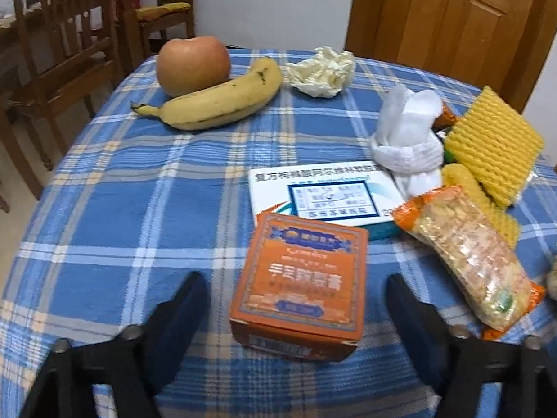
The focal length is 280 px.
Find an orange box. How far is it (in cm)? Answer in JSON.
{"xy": [299, 302], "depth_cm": 8.5}
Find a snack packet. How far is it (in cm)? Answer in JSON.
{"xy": [444, 218], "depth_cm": 13.7}
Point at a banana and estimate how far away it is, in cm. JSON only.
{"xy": [226, 102], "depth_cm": 19.9}
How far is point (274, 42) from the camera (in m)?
1.415
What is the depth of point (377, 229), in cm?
14.9
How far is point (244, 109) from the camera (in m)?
0.211
